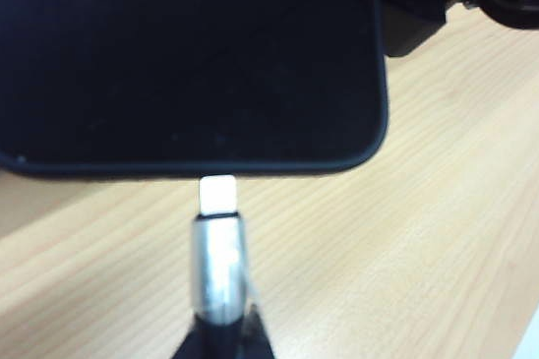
Lining the jaws up with the plug near column 218, row 239 requires a translation of 0.1 cm left and 2.4 cm up.
From where the picture was taken, the plug near column 218, row 239 is about 8.2 cm away.
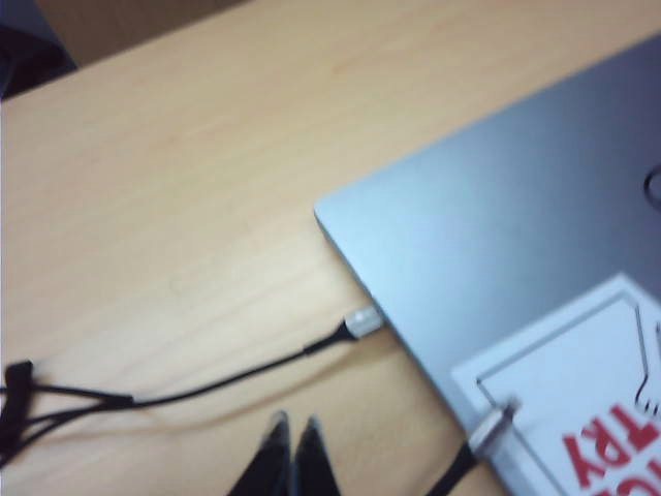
From where the picture was taken, the plug near column 362, row 322 is about 22.8 cm away.
